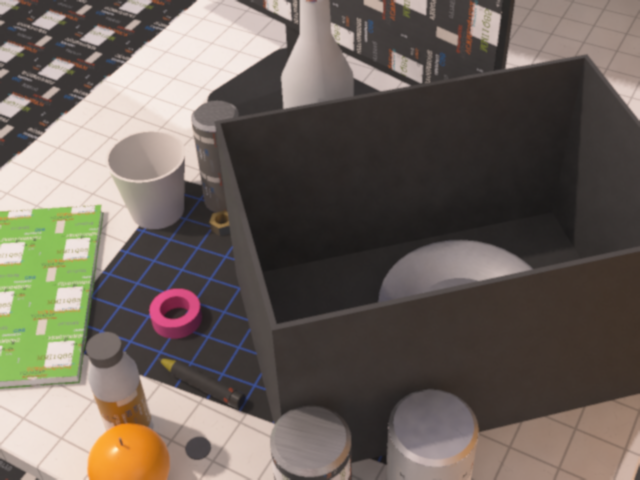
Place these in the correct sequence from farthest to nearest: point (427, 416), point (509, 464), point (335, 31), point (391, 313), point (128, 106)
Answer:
point (128, 106), point (335, 31), point (509, 464), point (427, 416), point (391, 313)

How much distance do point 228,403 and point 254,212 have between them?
0.651 ft

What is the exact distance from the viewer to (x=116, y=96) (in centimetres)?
126.7

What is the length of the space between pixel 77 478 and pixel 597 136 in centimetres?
60.7

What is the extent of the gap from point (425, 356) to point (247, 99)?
57.9 centimetres

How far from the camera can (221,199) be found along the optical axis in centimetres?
107.5

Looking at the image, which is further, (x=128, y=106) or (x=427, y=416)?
(x=128, y=106)

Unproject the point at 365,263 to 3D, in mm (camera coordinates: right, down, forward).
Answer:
(51, 26, 1032)

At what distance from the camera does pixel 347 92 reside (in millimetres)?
960

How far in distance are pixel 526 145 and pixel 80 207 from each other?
521 millimetres

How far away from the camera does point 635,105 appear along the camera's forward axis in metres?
1.22

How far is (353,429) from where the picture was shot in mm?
821

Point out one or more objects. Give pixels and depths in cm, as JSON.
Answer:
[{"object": "can", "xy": [431, 438], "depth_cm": 75.1}, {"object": "cup", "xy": [148, 163], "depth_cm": 109.8}]

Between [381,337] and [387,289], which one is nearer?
[381,337]

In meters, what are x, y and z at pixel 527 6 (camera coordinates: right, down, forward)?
(0.313, -0.352, 1.391)

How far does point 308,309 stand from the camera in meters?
0.99

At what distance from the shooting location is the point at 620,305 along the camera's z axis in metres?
0.79

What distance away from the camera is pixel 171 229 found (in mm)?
1083
